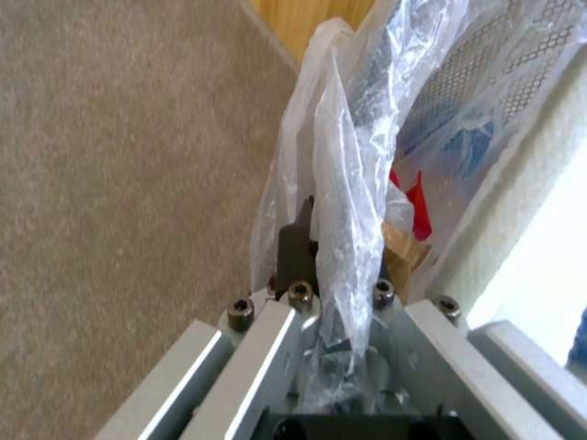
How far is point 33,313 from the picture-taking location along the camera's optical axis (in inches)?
13.14

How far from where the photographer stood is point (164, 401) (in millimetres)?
66

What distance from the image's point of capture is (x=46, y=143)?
40.1 cm

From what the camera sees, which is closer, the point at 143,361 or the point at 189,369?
the point at 189,369

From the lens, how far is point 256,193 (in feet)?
1.449

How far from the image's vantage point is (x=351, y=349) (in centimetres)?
10.2

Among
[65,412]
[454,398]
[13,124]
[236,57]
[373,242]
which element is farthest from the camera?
[236,57]

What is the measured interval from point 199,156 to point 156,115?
0.083 meters

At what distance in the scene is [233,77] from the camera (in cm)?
50.2

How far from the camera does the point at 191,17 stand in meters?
0.527

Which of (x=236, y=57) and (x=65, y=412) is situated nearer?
(x=65, y=412)

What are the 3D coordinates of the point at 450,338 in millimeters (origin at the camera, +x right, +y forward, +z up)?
(42, 78, -23)

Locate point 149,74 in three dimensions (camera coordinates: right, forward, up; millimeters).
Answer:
(-226, 469, 174)

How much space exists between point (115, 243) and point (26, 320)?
0.106 m

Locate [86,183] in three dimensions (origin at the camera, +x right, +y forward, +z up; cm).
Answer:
(-27.4, 39.4, 3.8)

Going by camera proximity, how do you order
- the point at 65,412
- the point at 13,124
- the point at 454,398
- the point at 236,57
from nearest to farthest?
the point at 454,398 → the point at 65,412 → the point at 13,124 → the point at 236,57

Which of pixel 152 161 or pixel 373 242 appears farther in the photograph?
pixel 152 161

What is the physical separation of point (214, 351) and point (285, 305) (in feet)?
0.076

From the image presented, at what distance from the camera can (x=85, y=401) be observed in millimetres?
316

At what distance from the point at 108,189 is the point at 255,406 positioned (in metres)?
0.411

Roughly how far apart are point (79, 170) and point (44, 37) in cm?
19.6

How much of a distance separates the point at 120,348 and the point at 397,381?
13.43 inches

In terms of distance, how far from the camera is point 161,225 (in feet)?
1.297
